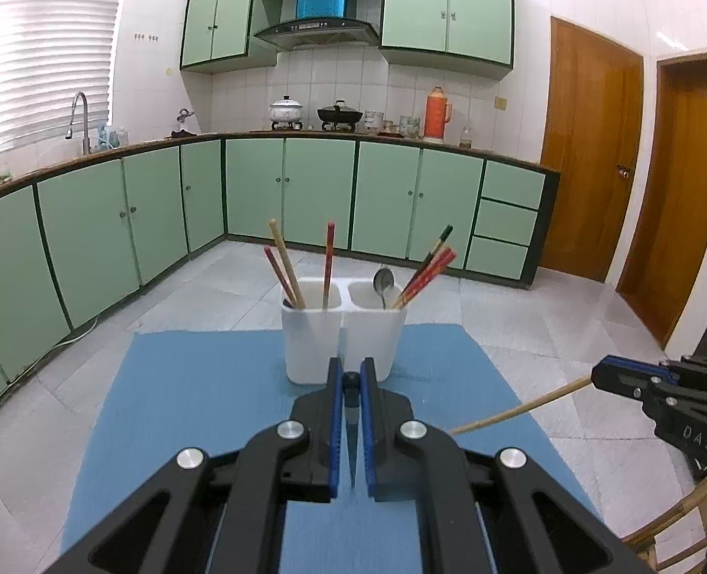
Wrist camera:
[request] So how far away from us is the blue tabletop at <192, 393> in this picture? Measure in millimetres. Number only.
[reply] 365
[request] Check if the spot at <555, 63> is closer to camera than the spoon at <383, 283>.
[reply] no
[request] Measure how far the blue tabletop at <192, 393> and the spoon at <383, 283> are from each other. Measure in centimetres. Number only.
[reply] 28.9
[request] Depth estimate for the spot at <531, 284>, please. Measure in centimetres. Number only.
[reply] 196.4
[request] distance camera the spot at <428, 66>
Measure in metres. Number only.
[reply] 1.795
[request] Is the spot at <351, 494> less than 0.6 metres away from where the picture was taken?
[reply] yes
